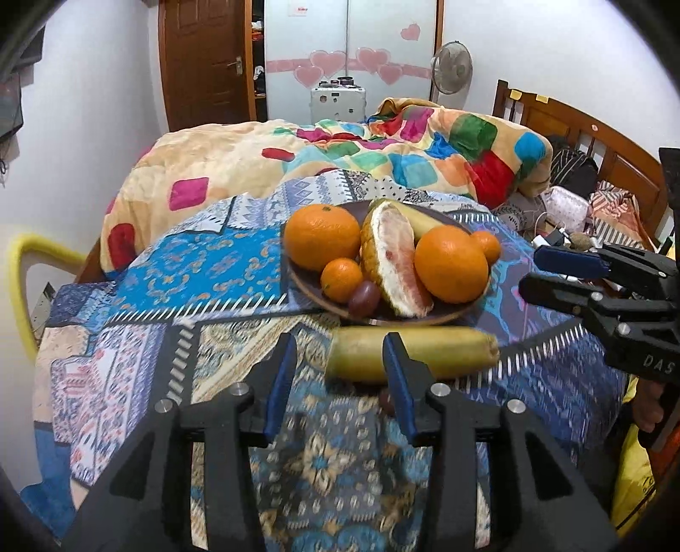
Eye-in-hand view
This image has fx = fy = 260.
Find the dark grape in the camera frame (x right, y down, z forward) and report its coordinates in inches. (0.6, 0.6, 6.9)
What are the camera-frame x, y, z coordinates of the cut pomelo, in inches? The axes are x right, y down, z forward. (1.5, -0.4, 7.5)
